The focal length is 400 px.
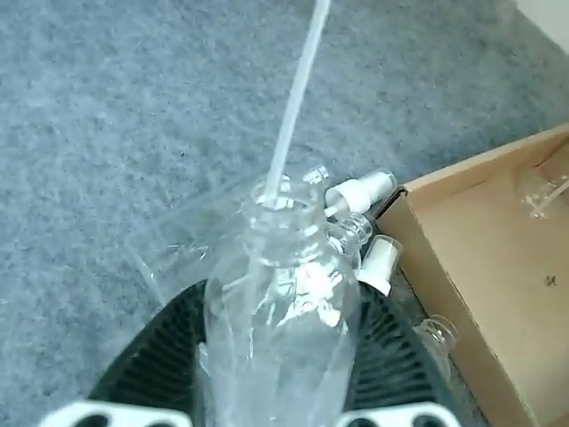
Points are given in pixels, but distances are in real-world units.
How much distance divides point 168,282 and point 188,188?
57 millimetres

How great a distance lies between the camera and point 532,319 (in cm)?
24.2

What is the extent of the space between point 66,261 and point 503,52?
14.61 inches

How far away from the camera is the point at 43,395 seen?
0.18 meters

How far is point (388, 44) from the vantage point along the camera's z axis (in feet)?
1.06

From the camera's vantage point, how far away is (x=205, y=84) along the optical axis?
0.27 meters

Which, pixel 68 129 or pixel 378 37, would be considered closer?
pixel 68 129

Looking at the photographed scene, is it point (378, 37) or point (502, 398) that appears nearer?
point (502, 398)

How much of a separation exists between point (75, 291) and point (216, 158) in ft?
0.35

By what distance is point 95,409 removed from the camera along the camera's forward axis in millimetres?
71

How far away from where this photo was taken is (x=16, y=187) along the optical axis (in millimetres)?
214

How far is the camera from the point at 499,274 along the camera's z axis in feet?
0.82

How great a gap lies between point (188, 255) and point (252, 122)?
0.326ft

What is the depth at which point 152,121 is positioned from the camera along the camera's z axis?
24.9 centimetres

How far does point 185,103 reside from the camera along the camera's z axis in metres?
0.26

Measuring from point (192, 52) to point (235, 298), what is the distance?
0.736ft

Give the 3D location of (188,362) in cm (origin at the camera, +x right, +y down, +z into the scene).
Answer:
(-2.4, 3.3, 9.0)

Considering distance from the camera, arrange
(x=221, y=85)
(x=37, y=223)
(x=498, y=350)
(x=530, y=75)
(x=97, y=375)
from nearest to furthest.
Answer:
(x=97, y=375) → (x=37, y=223) → (x=498, y=350) → (x=221, y=85) → (x=530, y=75)

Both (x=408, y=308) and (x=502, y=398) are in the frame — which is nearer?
(x=502, y=398)

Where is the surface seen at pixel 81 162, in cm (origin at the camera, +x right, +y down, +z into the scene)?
(-12.0, -2.9, 22.8)

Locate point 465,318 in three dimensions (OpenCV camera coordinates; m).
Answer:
(0.085, 0.052, 0.200)

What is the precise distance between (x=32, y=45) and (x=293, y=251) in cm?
25.1

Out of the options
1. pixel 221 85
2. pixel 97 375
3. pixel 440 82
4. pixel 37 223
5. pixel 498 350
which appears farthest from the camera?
pixel 440 82
